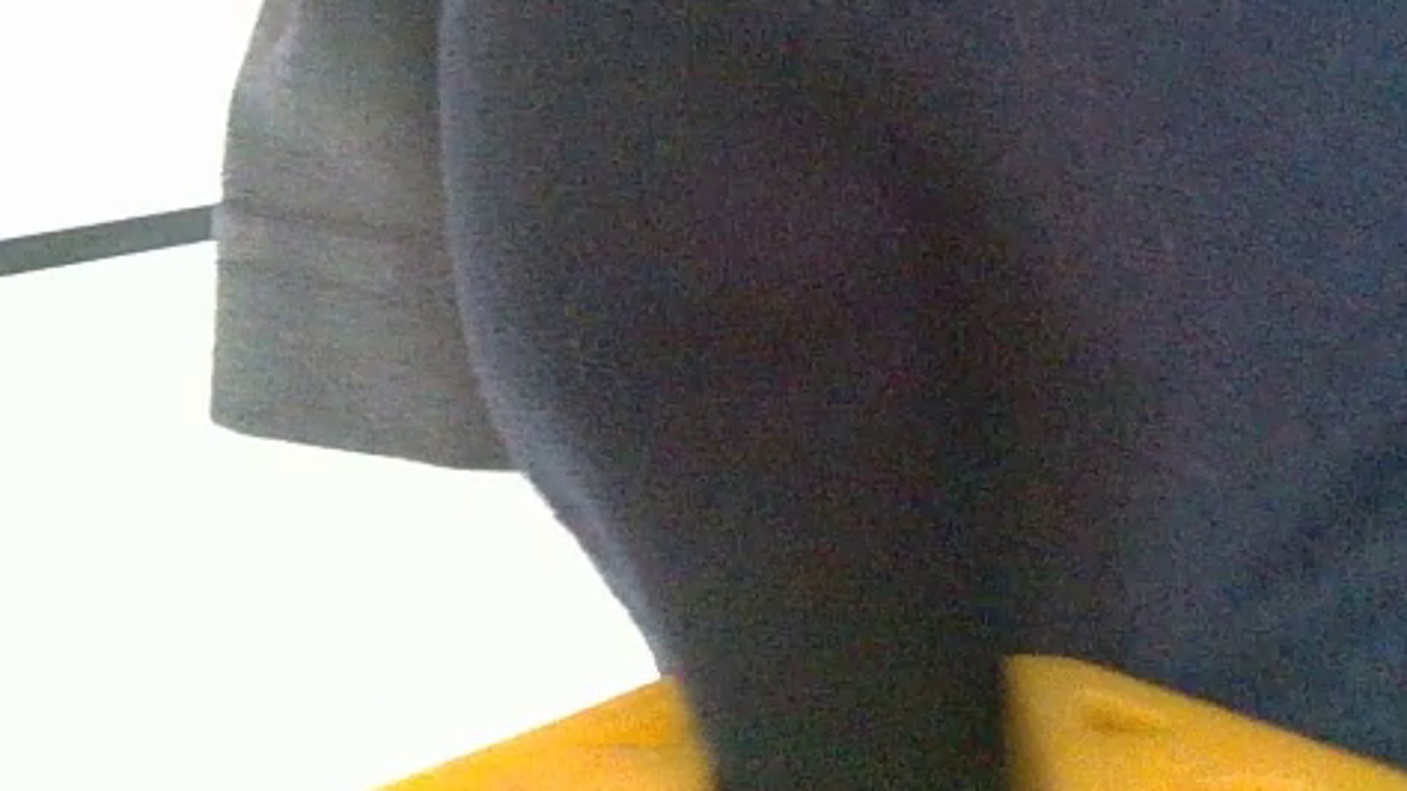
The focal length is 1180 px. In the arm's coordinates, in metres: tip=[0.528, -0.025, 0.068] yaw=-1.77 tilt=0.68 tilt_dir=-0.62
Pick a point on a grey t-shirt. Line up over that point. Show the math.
Grey t-shirt: pixel (316, 254)
Going straight down, the gripper lands at: (875, 725)
Error right in the image ~ -0.046 m
Error up in the image ~ 0.042 m
Image right, in the arm's axes = (cos(yaw), sin(yaw)) = (cos(-1.77), sin(-1.77)) = (-0.198, -0.980)
Image up, in the arm's axes = (-sin(yaw), cos(yaw)) = (0.980, -0.198)
Move = error right * image right + error up * image up = -0.046 * (-0.198, -0.980) + 0.042 * (0.980, -0.198) = (0.050, 0.037) m
Goal = tip + move = (0.528, -0.025) + (0.050, 0.037) = (0.578, 0.012) m
Distance to move = sqrt(0.050**2 + 0.037**2) = 0.062 m
Lined up before moving (within 0.02 m)? 0.062 >= 0.02, so no
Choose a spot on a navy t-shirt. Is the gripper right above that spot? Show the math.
Navy t-shirt: pixel (1235, 13)
Going straight down, the gripper lands at: (875, 725)
Error right in the image ~ 0.030 m
Error up in the image ~ 0.058 m
Image right, in the arm's axes = (cos(yaw), sin(yaw)) = (cos(-1.77), sin(-1.77)) = (-0.198, -0.980)
Image up, in the arm's axes = (-sin(yaw), cos(yaw)) = (0.980, -0.198)
Move = error right * image right + error up * image up = 0.030 * (-0.198, -0.980) + 0.058 * (0.980, -0.198) = (0.051, -0.041) m
Goal = tip + move = (0.528, -0.025) + (0.051, -0.041) = (0.579, -0.066) m
Distance to move = sqrt(0.051**2 + (-0.041)**2) = 0.065 m
Lined up (within 0.02 m)? 0.065 >= 0.02, so no
